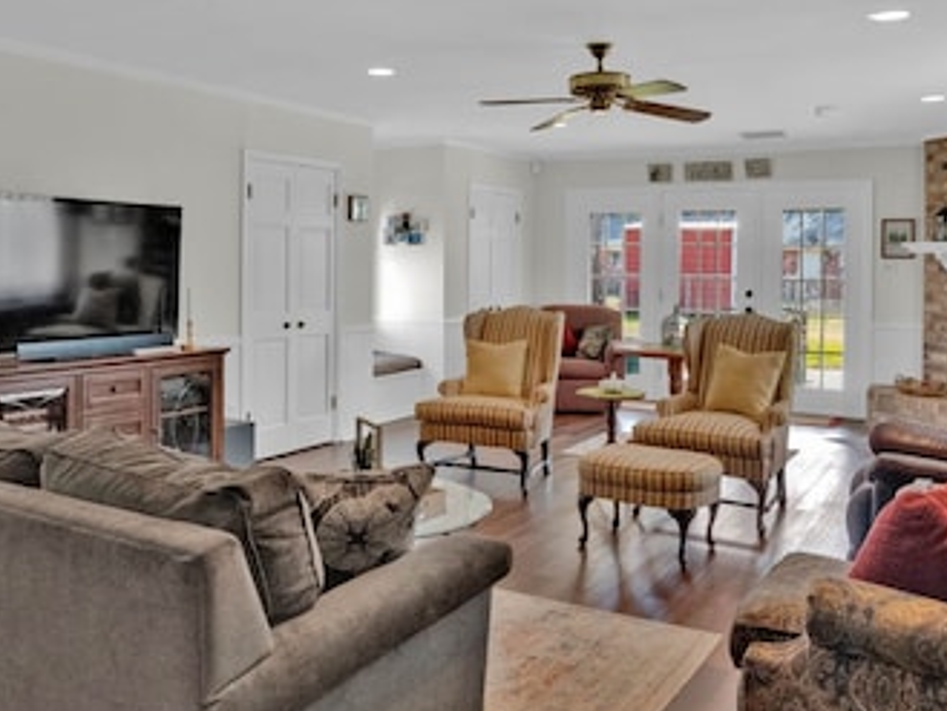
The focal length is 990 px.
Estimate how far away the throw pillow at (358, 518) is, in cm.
229.3
